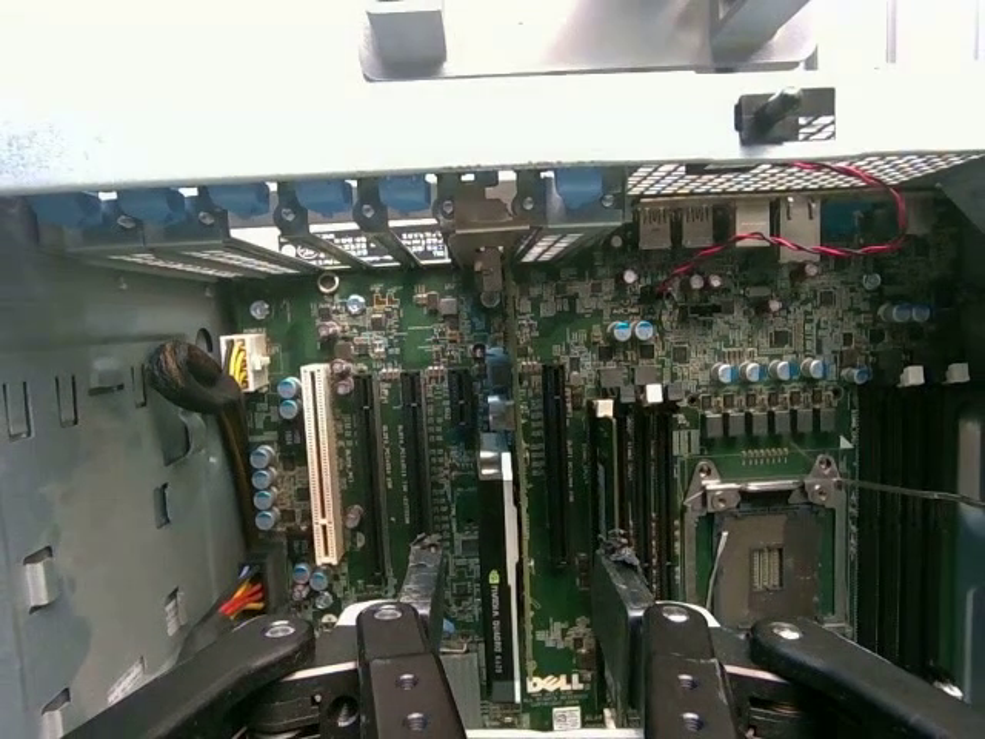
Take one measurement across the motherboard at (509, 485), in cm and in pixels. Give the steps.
Real span ≈ 27.4 cm
Edge pixels: (263, 534), (856, 417)
Span in the image = sqrt((856 - 263)^2 + (534 - 417)^2) = 604 px
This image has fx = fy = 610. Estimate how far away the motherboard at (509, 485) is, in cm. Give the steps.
Depth = focal length * real span / span in the image = 610 * 27.4 / 604 = 27.7 cm
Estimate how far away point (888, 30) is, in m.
0.278
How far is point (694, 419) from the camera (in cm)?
27.2
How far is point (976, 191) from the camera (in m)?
0.208
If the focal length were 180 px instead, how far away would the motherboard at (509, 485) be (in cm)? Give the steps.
Depth = focal length * real span / span in the image = 180 * 27.4 / 604 = 8.2 cm
